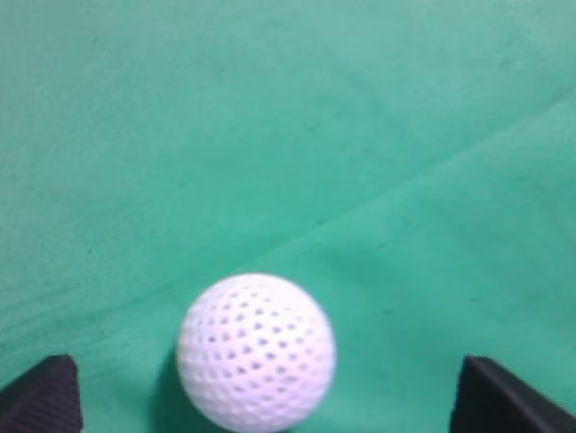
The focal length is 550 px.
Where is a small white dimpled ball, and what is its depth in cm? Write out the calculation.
Pixel: (256, 345)
Edge pixels: (177, 354), (336, 354)
Span in pixels = 336 - 177 = 159 px
True span ≈ 3.9 cm
Depth = focal length × true span / span in pixels = 550 × 3.9 / 159 = 13.5 cm
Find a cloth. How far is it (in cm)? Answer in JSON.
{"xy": [410, 158], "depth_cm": 17.0}
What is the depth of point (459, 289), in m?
0.17
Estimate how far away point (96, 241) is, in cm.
16.7
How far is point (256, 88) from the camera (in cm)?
17.0
